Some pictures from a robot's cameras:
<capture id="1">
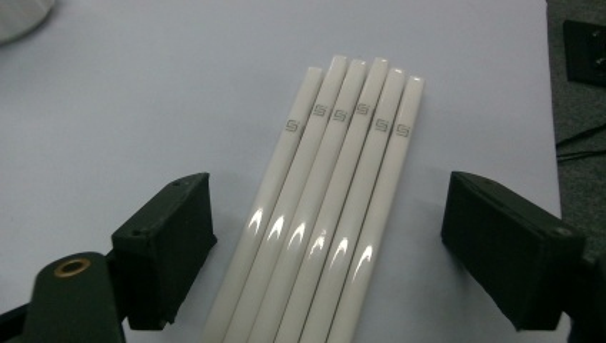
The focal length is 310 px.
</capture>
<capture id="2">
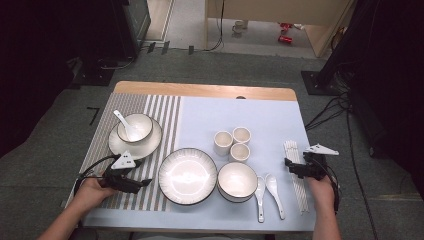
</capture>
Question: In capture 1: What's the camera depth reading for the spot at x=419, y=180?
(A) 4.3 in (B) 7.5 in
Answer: A

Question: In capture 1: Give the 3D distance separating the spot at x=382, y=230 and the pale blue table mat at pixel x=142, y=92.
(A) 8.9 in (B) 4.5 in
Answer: B

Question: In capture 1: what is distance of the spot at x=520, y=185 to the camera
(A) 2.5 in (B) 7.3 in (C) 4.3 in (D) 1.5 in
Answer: C

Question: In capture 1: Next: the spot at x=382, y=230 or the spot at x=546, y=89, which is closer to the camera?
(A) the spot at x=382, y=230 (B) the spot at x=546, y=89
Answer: A

